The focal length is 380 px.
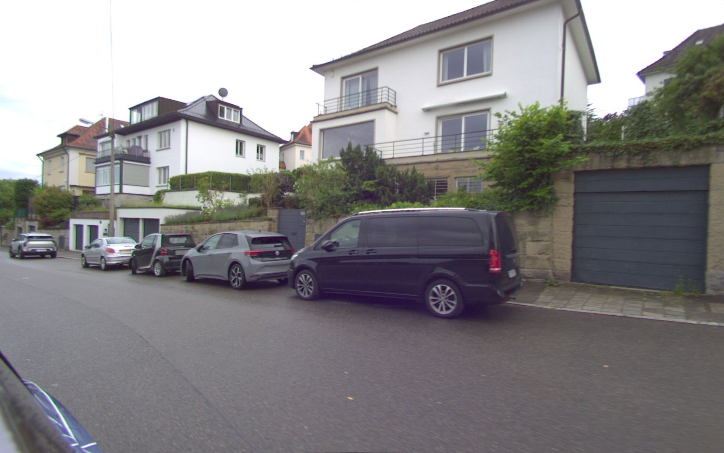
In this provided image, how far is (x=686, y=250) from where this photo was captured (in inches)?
321

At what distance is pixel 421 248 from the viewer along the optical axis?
21.9 ft

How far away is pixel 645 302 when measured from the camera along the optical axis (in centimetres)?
701

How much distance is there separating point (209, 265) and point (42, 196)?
121ft

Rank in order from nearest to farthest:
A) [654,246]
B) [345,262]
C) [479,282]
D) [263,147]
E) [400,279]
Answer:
[479,282] → [400,279] → [345,262] → [654,246] → [263,147]

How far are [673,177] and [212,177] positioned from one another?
23.7 meters

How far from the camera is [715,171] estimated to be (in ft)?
25.3

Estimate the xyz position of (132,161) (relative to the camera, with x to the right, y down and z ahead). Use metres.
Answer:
(-20.26, -5.63, 34.05)

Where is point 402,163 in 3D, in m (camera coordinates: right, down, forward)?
(1.95, -2.54, 15.99)

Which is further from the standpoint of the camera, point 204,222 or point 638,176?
point 204,222

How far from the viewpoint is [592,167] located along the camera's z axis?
9.15m

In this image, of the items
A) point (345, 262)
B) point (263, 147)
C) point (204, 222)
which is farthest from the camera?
point (263, 147)

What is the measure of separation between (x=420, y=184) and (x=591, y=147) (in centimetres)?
535

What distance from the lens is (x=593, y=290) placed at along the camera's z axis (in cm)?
813

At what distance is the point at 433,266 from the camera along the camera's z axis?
21.6 feet

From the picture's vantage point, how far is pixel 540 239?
31.4ft

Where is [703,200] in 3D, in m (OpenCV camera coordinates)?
(7.35, -0.51, 7.97)

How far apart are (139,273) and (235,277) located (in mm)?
6559

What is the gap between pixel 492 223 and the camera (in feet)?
19.9

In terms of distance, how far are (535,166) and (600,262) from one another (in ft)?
9.15

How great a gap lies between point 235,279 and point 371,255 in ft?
15.2

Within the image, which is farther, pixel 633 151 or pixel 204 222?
pixel 204 222

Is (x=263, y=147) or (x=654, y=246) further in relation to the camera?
(x=263, y=147)
